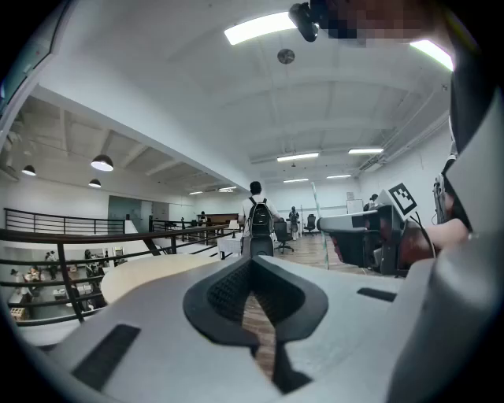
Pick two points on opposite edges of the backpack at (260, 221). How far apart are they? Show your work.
True size ≈ 43.2 cm
Edge pixels: (260, 202), (260, 235)
Apparent size = 235 - 202 = 33 px
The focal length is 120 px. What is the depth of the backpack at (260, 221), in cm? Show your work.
Distance = focal length * true size / apparent size = 120 * 43.2 / 33 = 157.1 cm
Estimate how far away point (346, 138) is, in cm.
318.0
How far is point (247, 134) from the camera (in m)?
3.320
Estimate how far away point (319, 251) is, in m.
3.276
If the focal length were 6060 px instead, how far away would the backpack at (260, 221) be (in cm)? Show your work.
Distance = focal length * true size / apparent size = 6060 * 43.2 / 33 = 7933.1 cm
